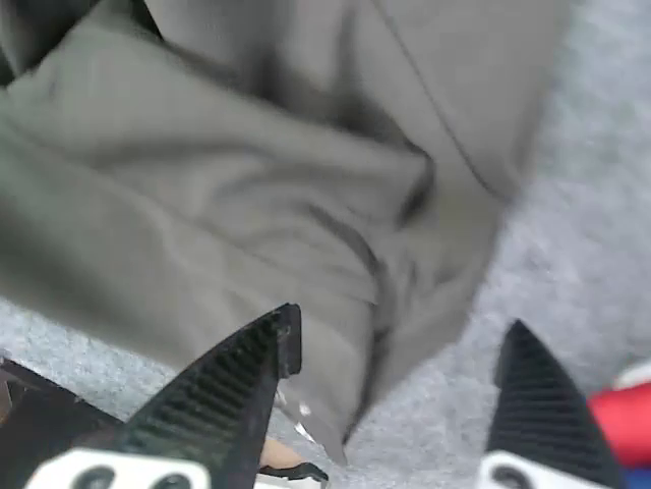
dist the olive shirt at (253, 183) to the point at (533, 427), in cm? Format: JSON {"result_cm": 12.6}
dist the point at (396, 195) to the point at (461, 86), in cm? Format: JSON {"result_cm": 4.5}
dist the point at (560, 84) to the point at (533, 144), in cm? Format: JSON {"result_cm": 2.1}
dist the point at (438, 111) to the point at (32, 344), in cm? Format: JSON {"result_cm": 22.2}
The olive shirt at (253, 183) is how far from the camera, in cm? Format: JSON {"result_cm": 17.8}
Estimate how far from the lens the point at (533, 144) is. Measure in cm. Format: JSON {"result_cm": 16.3}
